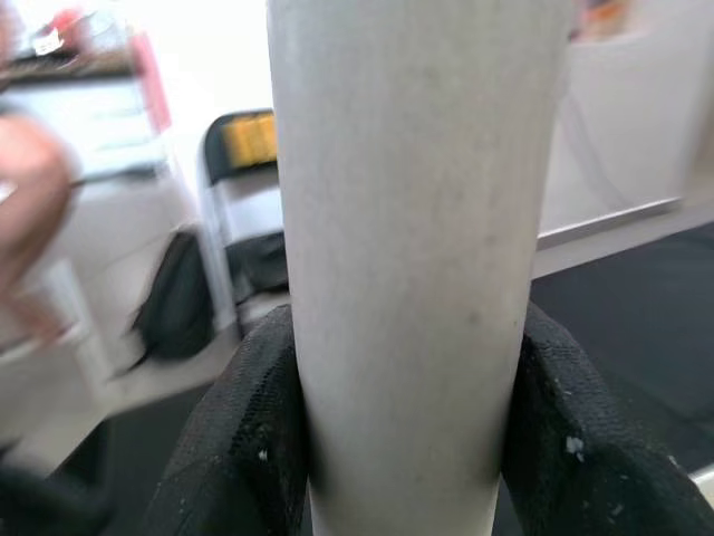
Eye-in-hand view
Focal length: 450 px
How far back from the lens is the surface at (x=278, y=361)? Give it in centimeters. 7
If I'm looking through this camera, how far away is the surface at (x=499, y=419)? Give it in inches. 3
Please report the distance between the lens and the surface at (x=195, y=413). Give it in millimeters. 65
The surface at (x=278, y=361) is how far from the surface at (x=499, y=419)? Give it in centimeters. 4
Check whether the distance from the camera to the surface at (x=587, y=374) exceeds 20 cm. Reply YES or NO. NO
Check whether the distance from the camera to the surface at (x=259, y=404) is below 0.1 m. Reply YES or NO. YES
